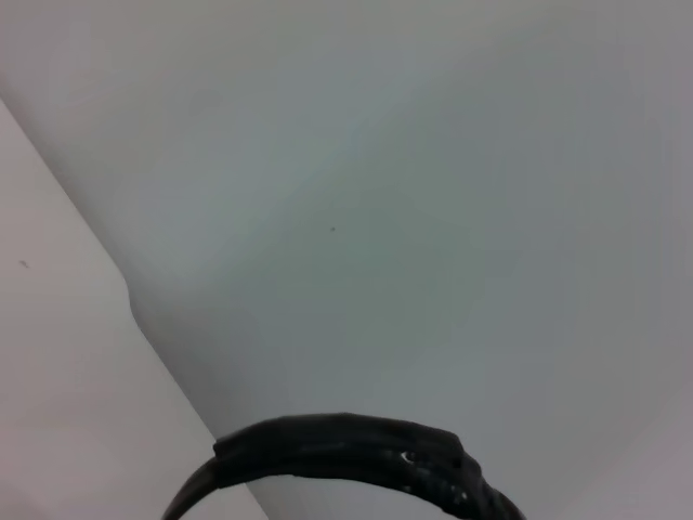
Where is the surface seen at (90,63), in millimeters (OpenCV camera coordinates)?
(-237, -179, 597)

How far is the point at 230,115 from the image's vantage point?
21.45 inches

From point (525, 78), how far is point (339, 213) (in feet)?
0.546

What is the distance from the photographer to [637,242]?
1.412 ft

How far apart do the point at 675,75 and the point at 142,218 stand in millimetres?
419

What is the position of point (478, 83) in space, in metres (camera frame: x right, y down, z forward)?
(0.091, -0.130, 0.482)

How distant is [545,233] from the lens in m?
0.450

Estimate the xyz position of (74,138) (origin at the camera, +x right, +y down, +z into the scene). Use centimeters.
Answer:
(-25.1, -11.1, 59.3)

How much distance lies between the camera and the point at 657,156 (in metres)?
0.434

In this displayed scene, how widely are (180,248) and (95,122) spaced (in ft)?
0.486

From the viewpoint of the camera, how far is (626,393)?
0.420 metres

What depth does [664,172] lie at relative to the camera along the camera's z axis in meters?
0.431

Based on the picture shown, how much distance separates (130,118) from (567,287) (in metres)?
0.391

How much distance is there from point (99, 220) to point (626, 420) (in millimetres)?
443

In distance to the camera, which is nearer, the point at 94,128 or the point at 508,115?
the point at 508,115

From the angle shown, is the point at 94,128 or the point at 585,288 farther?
the point at 94,128

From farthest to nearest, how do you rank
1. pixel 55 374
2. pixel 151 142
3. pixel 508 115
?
pixel 151 142 → pixel 508 115 → pixel 55 374

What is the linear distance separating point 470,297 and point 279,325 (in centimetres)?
14.8

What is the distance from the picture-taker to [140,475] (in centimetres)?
39.0

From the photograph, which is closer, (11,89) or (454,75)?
(454,75)

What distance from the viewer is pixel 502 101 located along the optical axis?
0.474 metres

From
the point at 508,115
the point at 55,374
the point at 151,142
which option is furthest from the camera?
the point at 151,142

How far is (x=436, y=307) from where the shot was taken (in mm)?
468
